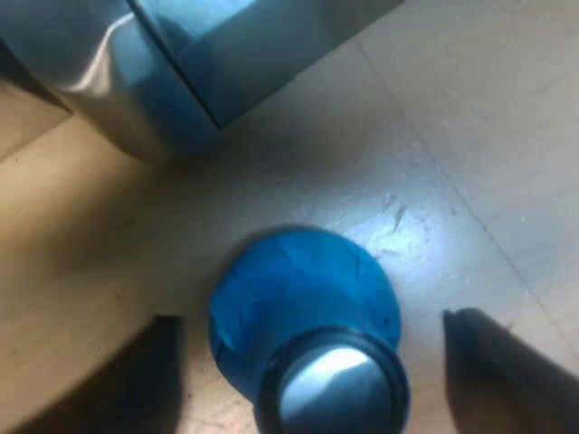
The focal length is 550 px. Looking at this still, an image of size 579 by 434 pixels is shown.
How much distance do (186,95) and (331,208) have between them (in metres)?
0.055

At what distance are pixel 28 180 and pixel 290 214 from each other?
70mm

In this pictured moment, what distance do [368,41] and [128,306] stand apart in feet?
0.320

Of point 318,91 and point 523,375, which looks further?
point 318,91

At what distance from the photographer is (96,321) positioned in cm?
14.8

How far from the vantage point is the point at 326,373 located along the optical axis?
0.281 feet

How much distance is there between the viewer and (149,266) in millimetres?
149

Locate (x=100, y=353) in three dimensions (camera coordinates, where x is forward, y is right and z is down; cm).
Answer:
(14.9, -5.3, 3.3)

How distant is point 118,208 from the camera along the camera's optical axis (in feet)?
0.483

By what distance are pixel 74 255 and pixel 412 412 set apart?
0.336ft

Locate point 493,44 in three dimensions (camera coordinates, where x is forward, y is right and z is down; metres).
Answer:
(0.153, 0.055, -0.052)

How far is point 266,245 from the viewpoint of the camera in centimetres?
14.0

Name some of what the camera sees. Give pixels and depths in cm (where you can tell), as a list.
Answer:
- table [507,136]: 15.5 cm
- machine [181,72]: 10.5 cm
- tamper [298,289]

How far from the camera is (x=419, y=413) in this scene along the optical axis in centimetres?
15.6

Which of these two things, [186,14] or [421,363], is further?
[421,363]

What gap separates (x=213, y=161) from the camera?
14.9 cm

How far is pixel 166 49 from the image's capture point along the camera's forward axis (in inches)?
3.90

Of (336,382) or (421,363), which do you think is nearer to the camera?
(336,382)
